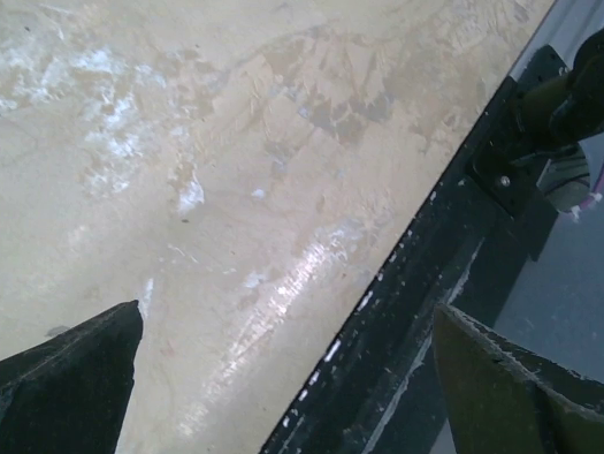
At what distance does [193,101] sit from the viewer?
1.108 ft

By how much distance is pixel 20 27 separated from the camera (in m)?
0.30

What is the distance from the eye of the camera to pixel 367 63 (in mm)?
413

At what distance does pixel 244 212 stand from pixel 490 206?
0.759ft

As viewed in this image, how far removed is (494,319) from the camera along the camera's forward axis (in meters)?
0.41

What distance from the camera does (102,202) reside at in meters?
0.30

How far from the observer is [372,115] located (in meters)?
0.41

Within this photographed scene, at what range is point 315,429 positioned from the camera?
13.02 inches

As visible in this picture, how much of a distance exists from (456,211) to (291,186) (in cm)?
15.4

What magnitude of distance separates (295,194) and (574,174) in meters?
0.31

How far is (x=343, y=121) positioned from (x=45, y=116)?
0.21m

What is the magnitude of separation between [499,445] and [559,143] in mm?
426

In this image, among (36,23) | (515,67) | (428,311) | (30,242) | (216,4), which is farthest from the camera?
(515,67)

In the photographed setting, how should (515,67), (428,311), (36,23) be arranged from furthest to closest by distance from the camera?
(515,67) > (428,311) > (36,23)

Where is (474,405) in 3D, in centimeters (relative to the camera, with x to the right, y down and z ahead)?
(3.9, 4.0, 10.9)

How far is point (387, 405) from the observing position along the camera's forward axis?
1.169ft

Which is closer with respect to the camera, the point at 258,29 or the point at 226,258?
the point at 226,258

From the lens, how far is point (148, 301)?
0.989 ft

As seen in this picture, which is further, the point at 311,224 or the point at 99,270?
the point at 311,224

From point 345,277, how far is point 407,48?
216mm

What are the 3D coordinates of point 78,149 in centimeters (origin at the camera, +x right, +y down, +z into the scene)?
(-13.4, -4.7, 29.9)

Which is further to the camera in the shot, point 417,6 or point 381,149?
point 417,6

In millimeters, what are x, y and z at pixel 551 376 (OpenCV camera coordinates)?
(46, 27, 89)
